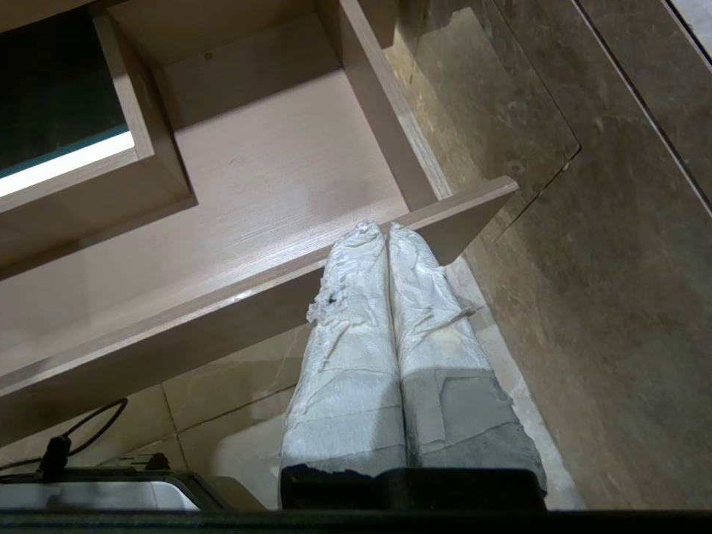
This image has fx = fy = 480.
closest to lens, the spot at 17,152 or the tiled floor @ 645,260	the tiled floor @ 645,260
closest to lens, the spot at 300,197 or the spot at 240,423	the spot at 300,197
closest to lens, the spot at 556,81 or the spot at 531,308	the spot at 556,81
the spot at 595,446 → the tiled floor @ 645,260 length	353 mm
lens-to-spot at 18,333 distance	581 mm
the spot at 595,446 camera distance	652 mm
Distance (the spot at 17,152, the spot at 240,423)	538 mm
